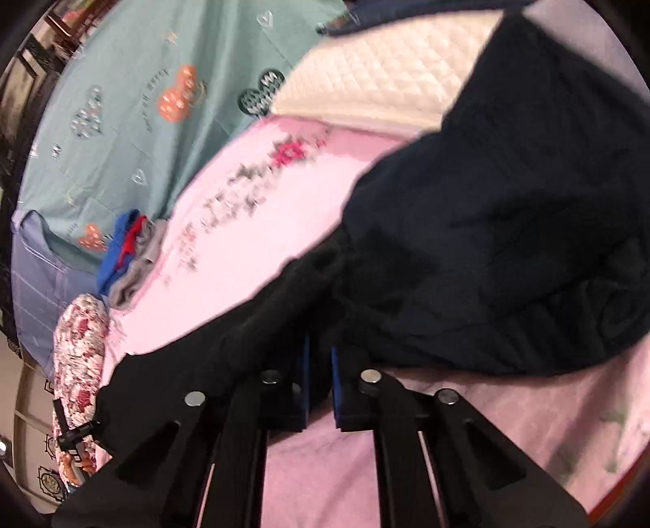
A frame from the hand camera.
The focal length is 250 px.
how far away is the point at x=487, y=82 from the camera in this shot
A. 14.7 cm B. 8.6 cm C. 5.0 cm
B. 8.6 cm

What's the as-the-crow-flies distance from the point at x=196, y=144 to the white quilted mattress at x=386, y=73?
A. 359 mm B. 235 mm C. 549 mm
C. 549 mm

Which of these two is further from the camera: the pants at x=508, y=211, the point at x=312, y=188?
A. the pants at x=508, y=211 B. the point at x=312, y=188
B. the point at x=312, y=188

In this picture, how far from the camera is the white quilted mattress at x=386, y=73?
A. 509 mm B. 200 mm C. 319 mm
B. 200 mm

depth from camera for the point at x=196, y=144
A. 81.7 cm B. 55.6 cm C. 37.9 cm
B. 55.6 cm

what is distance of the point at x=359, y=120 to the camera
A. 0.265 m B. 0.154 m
A. 0.265 m

